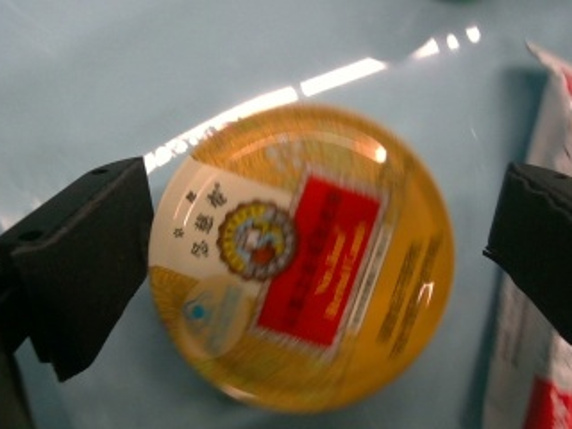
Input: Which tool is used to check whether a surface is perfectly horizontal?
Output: A spirit level.
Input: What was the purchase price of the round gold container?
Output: The photo cannot tell.
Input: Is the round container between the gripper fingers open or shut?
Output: The round container is shut.
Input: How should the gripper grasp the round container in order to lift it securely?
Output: It should close evenly on opposite sides of the rim with moderate force, so that the container neither slips nor dents.
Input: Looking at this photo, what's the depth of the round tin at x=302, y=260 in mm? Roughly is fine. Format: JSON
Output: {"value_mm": 81}
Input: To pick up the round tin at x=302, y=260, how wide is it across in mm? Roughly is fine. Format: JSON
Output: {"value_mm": 63}
